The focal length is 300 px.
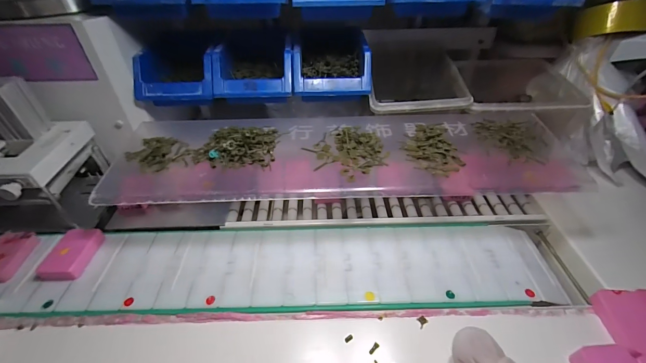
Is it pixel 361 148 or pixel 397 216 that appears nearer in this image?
pixel 361 148

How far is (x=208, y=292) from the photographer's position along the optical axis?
14.49 inches

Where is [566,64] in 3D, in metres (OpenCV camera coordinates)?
(0.434, -0.209, 0.542)

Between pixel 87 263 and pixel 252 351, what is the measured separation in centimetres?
25.2

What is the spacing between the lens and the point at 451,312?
35.7 centimetres

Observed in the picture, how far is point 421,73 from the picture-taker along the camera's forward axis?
650 millimetres

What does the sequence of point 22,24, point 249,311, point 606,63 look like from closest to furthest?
point 249,311
point 22,24
point 606,63

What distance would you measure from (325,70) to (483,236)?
1.147 feet

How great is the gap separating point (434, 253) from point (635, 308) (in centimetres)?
21.5

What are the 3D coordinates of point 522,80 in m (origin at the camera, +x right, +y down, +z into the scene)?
(0.394, -0.199, 0.600)

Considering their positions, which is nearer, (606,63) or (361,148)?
(361,148)

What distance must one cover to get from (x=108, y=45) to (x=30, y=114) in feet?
0.479

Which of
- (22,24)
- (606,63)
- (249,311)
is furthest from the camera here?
(606,63)

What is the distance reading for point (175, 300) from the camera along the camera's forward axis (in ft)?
1.187

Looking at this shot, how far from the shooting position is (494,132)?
0.432 meters

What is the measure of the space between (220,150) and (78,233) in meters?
0.225

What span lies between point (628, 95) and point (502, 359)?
47.6cm

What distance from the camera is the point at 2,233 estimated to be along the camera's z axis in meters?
0.435

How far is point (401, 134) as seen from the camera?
444mm

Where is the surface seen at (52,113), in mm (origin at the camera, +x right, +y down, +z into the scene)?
(-410, -103, 461)

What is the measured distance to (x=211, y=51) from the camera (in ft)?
1.589

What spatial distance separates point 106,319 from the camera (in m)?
0.350
